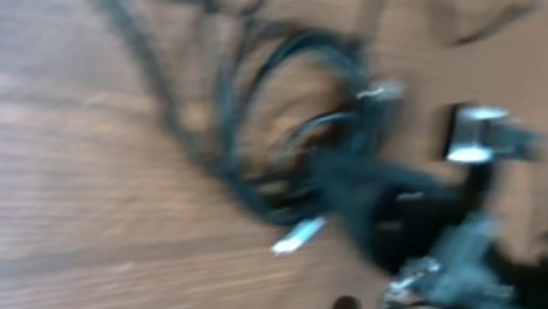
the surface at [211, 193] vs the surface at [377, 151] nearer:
surface at [211, 193]
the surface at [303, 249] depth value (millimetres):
361
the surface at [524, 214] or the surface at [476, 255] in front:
surface at [476, 255]
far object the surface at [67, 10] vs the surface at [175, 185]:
surface at [175, 185]
